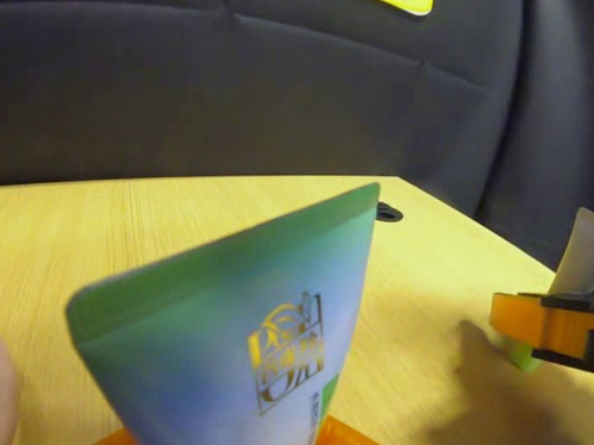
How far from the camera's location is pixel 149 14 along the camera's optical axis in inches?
12.39

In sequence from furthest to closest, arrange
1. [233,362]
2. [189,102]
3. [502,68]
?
[502,68] > [189,102] > [233,362]

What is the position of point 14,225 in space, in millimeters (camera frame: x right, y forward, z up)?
(-265, 289, -1)

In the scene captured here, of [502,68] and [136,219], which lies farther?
[502,68]

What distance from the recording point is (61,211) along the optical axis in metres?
0.328

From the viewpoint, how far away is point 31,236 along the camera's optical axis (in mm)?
280

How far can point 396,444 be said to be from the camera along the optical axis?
0.545ft

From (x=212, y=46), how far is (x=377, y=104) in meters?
0.249

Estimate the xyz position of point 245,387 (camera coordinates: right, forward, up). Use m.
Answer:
(-0.008, 0.057, -0.031)

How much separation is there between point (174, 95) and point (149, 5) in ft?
0.392

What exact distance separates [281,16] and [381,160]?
0.289 meters

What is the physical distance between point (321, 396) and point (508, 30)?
74.8 centimetres

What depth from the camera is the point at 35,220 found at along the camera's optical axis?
0.994ft

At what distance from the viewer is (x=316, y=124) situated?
1.593ft

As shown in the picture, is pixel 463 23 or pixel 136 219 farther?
pixel 463 23

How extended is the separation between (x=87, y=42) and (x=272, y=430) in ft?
1.308

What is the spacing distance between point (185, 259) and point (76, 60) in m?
0.379

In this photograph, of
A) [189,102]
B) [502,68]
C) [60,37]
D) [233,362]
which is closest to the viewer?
[233,362]

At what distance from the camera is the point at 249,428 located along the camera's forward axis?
2.37 inches

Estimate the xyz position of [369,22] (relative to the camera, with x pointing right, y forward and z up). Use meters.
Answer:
(0.104, 0.425, 0.291)

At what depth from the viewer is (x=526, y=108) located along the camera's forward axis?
0.636 m

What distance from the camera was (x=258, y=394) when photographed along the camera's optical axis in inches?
2.34

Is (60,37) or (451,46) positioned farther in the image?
(451,46)
